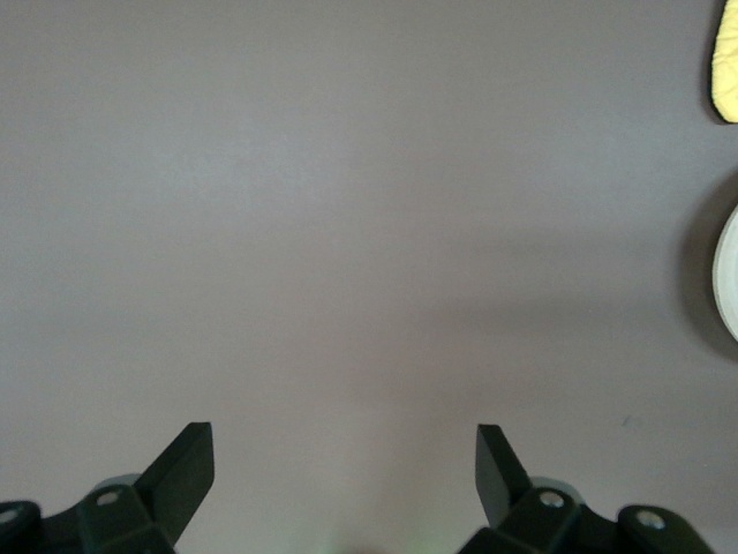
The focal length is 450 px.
From the lens, pixel [492, 315] is about 62.8cm away.
Depth-wise, of pixel [174, 511] and pixel [334, 27], the nearer is pixel [174, 511].
A string stretched from pixel [578, 242] to pixel [183, 136] would measure 55.3cm.
Seen from the camera, pixel [578, 242] lies at a depth of 60.6cm.
